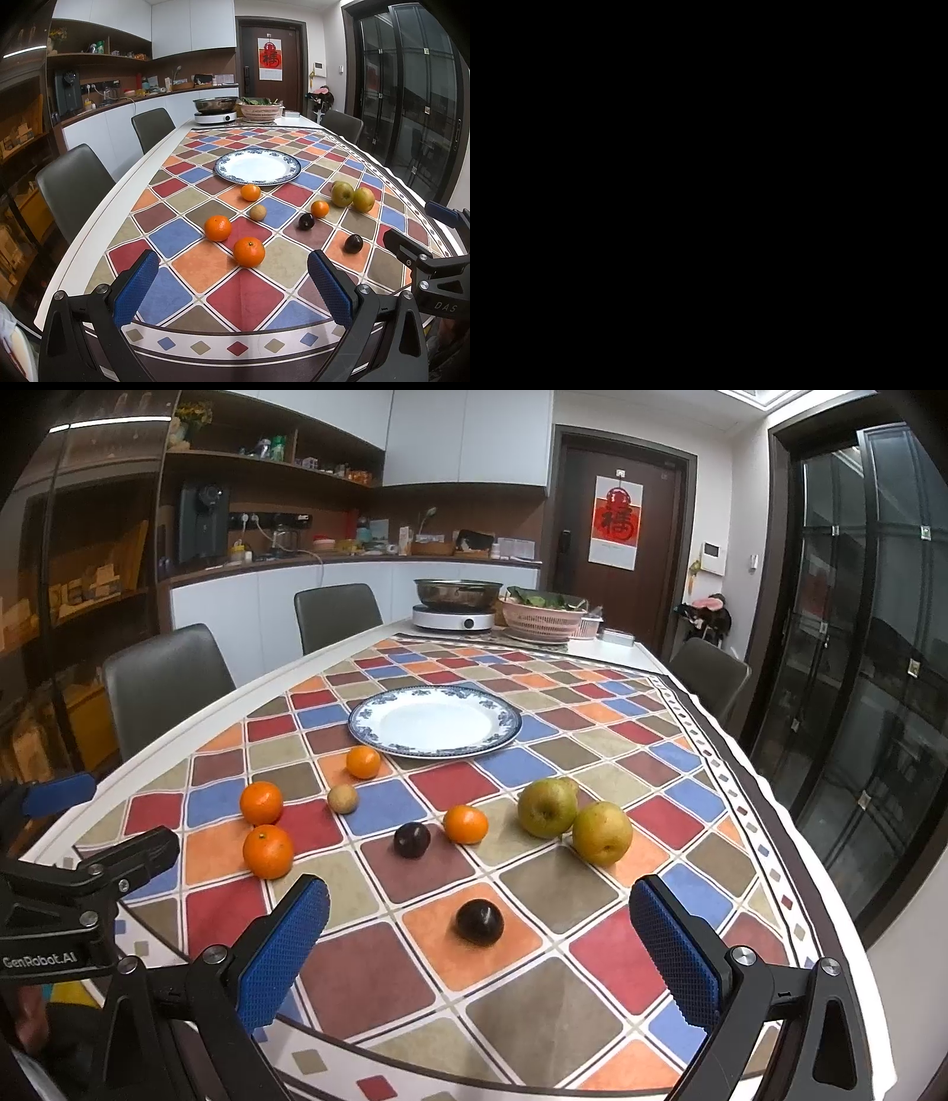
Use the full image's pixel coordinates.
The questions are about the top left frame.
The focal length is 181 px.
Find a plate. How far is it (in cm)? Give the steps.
Location: (258, 167)
Edge pixels: (214, 164), (301, 170)
Apparent span = √((301 - 214)² + (170 - 164)²) = 87 px
Physical span ≈ 22.0 cm
Distance from the camera = focal length × physical span / apparent span = 181 × 22.0 / 87 = 45.8 cm
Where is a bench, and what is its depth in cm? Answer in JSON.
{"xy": [123, 188], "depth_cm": 42.0}
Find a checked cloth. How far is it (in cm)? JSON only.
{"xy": [244, 297], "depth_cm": 19.0}
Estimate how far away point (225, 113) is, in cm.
90.6
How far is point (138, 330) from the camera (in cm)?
14.7
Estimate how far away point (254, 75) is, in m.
2.08
